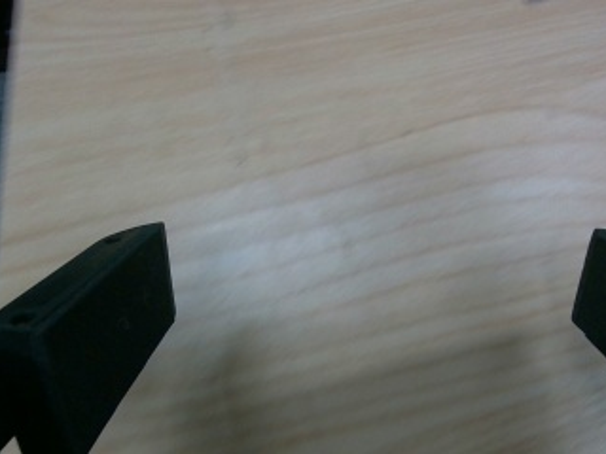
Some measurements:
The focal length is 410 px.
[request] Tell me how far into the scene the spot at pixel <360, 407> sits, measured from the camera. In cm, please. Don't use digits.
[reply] Ten centimetres
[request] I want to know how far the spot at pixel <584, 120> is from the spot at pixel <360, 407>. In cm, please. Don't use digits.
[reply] Eleven centimetres
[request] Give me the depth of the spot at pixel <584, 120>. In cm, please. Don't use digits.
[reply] Thirteen centimetres
